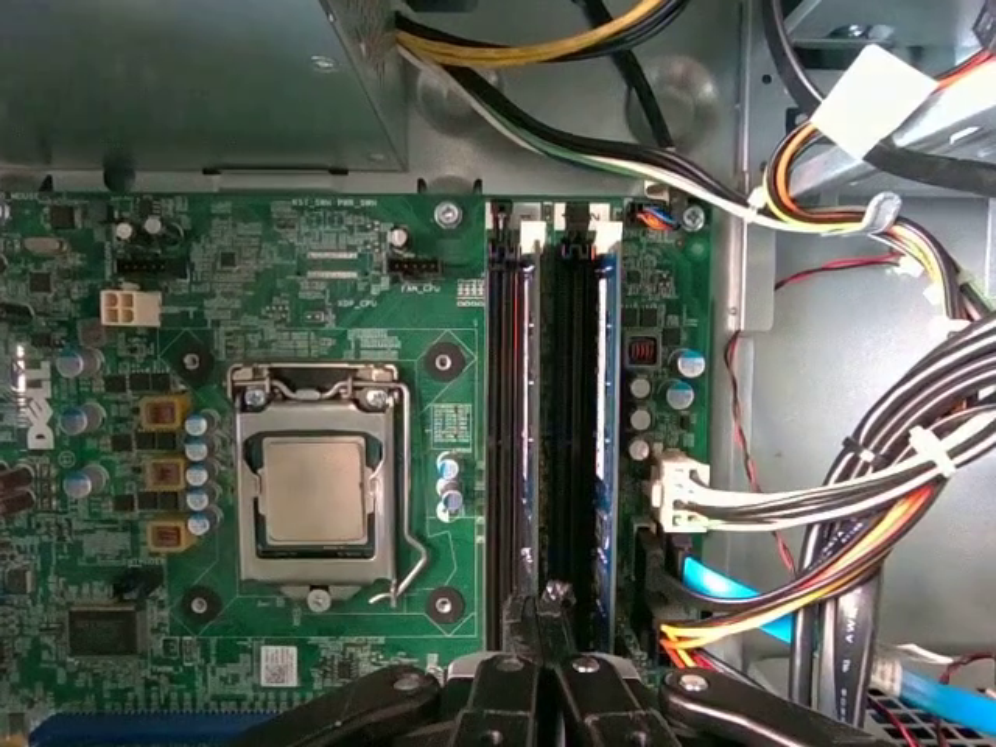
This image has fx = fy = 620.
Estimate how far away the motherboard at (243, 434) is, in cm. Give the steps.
Actual size ≈ 15.8 cm
Endpoints: (243, 196), (243, 710)
Size in the image = 710 - 196 = 514 px
Distance from the camera = focal length · actual size / size in the image = 620 · 15.8 / 514 = 19.1 cm
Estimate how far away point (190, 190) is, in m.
0.19
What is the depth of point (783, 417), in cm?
20.5
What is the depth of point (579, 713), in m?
0.09
